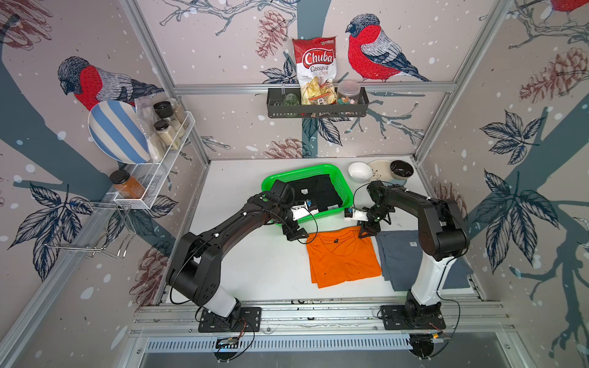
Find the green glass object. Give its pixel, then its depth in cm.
(291, 98), 91.6 cm
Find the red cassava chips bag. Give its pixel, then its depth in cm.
(317, 86), 84.1 cm
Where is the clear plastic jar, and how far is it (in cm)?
(348, 90), 83.9 cm
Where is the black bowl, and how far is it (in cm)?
(400, 170), 113.0 cm
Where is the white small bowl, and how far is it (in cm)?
(360, 171), 113.0 cm
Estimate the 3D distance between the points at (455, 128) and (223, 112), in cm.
106.0
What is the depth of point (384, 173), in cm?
115.4
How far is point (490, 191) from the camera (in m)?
0.806
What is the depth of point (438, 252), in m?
0.525
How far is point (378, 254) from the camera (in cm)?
88.6
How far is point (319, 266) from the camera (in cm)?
84.7
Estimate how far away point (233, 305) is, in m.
0.645
